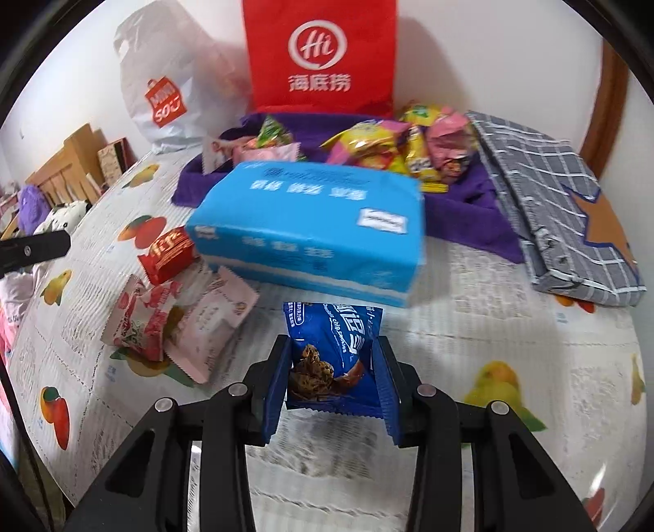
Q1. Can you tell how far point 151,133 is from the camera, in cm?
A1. 33.4 centimeters.

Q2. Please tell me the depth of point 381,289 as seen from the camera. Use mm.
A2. Around 154 millimeters.

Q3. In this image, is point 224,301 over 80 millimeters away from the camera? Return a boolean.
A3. True

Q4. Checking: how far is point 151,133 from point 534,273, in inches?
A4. The distance is about 24.6 inches.

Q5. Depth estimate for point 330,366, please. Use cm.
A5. Somewhere near 11.0 centimeters.

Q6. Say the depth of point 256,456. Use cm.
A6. 11.1 centimeters or so.

